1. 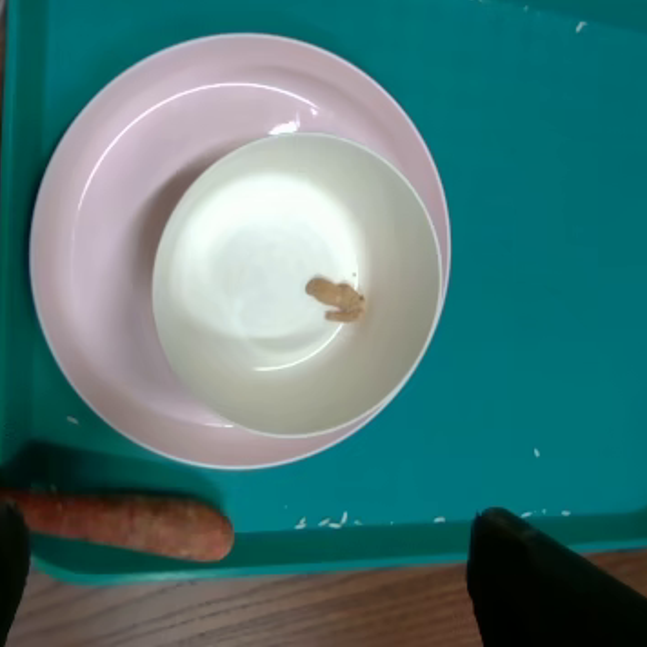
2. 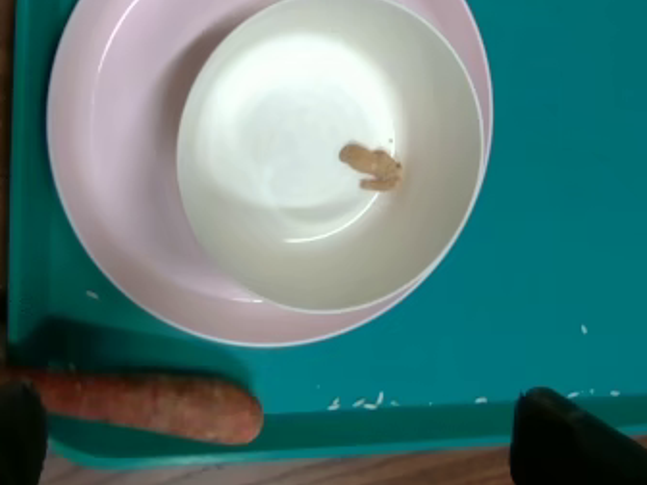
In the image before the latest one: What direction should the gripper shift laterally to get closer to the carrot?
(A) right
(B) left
B
